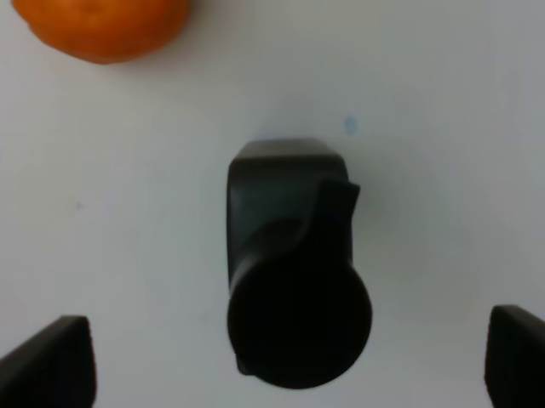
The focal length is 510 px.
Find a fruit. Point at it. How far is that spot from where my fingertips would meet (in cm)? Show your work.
Where the fingertips would meet: at (291, 339), depth: about 12.0 cm
Fruit: at (100, 31), depth: about 18.2 cm
Forward = object depth - fingertip depth = 18.2 - 12.0 = 6.2 cm
Right of the fingertips: about -6.5 cm
Down from the fingertips: about -9.3 cm
Straight-line distance = sqrt(forward^2 + right^2 + down^2) = sqrt(6.2^2 + (-6.5)^2 + (-9.3)^2) = 12.9 cm
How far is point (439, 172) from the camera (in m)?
0.23
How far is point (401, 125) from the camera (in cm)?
22.5
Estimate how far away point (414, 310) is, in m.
0.24
